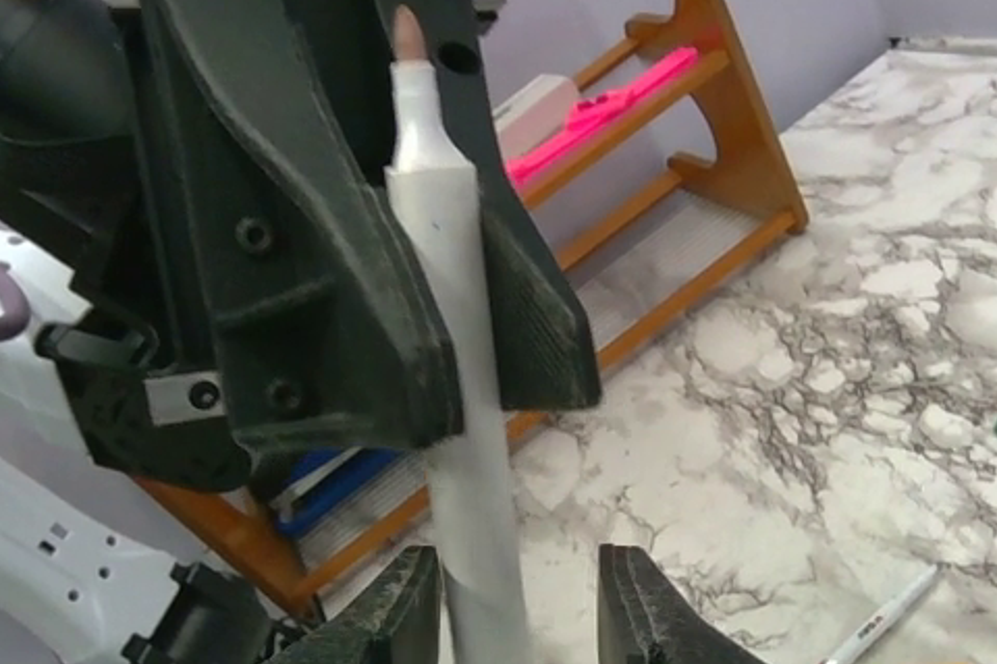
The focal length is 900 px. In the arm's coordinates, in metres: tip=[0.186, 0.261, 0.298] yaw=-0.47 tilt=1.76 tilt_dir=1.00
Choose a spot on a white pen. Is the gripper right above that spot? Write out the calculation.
White pen: at (430, 177)
Going straight down, the gripper lands at: (521, 563)
Offset right in the picture ≈ 0.017 m (measured parallel to the ground, though from here the point appears left of the landing spot)
Offset up in the picture ≈ 0.014 m
Picture right, in the arm's axes = (cos(yaw), sin(yaw)) = (cos(-0.47), sin(-0.47)) = (0.892, -0.453)
Picture up, in the arm's axes = (-sin(yaw), cos(yaw)) = (0.453, 0.892)
Move = offset right · picture right + offset up · picture up = 0.017 · (0.892, -0.453) + 0.014 · (0.453, 0.892) = (0.022, 0.005) m
New position = tip + move = (0.186, 0.261) + (0.022, 0.005) = (0.208, 0.266) m
Length of the move = √(0.022² + 0.005²) = 0.023 m
Lined up (within 0.02 m)? 0.023 ≥ 0.02, so no
